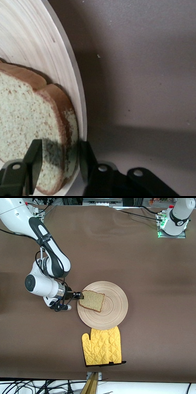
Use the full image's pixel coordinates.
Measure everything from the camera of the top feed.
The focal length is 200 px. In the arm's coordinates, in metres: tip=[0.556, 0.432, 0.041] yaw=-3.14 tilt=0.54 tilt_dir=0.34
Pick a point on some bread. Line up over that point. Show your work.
Bread: at (12, 109)
Spot straight below the gripper: (62, 151)
Gap right in the image ≈ -0.049 m
Gap up in the image ≈ 0.029 m
Image right, in the arm's axes = (cos(yaw), sin(yaw)) = (cos(-3.14), sin(-3.14)) = (-1.000, -0.002)
Image up, in the arm's axes = (-sin(yaw), cos(yaw)) = (0.002, -1.000)
Move = gap right · image right + gap up · image up = -0.049 · (-1.000, -0.002) + 0.029 · (0.002, -1.000) = (0.049, -0.029) m
Target = tip + move = (0.556, 0.432) + (0.049, -0.029) = (0.605, 0.403) m
Length of the move = √(0.049² + (-0.029)²) = 0.057 m
Lined up before the move (within 0.02 m)? 0.057 ≥ 0.02, so no
